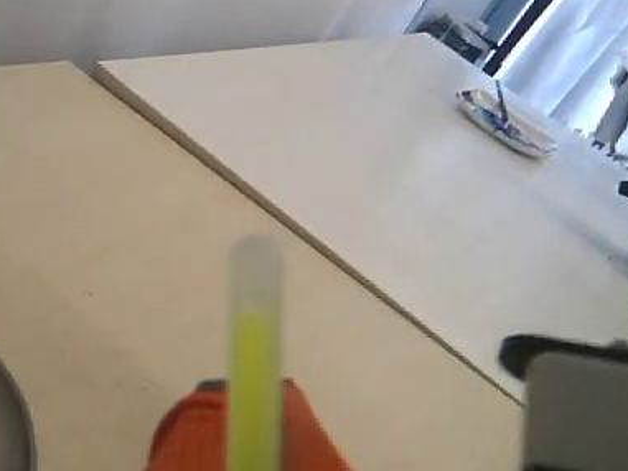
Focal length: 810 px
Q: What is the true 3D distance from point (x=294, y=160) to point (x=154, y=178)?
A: 238 mm
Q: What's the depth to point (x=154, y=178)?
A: 810 mm
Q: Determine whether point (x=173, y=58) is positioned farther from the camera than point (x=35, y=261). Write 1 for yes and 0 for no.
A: 1
